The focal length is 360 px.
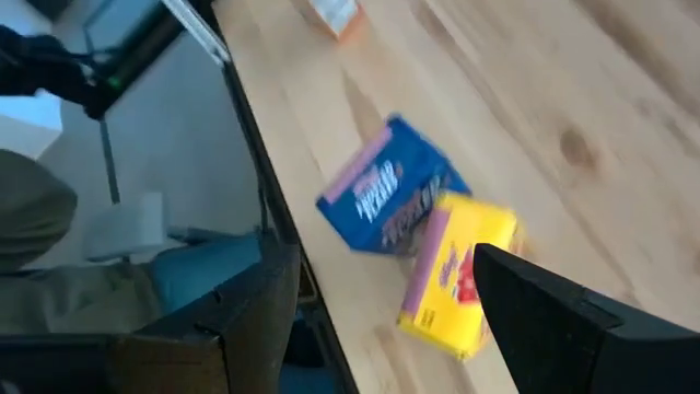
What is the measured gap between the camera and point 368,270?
0.324 metres

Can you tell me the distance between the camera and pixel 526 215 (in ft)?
0.897

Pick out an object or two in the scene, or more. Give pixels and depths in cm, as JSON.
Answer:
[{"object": "yellow box", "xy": [457, 273], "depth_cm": 16.6}]

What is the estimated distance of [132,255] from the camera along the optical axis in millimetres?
591

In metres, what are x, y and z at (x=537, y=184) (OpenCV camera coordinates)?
(0.141, -0.010, 0.274)

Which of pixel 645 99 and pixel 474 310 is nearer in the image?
pixel 474 310

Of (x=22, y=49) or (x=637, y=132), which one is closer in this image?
(x=637, y=132)

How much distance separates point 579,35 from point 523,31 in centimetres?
4.3

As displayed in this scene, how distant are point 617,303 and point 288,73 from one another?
407mm

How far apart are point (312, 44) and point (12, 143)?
9.773ft

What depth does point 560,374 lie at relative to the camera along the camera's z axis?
0.220ft

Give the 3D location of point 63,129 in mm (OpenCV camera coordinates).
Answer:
(-2007, -463, 2398)

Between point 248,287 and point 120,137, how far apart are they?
238.4cm

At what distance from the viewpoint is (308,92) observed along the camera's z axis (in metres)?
0.396

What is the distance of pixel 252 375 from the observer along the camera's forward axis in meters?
0.072

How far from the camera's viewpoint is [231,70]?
1.522 feet

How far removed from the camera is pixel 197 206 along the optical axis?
5.232ft

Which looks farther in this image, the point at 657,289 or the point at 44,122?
the point at 44,122
